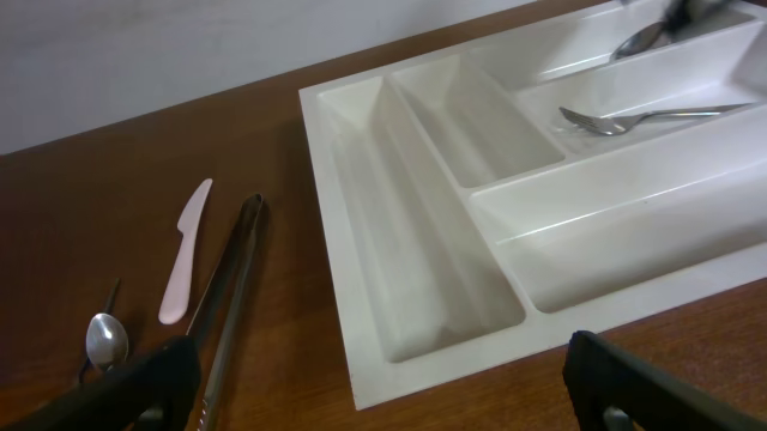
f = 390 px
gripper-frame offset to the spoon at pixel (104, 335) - 18.9cm left; 11.5cm down; 12.7cm forward
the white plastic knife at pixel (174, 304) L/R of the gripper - left
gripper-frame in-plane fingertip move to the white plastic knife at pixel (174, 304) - 15.9cm left; 11.6cm down
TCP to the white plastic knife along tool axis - 16.2cm
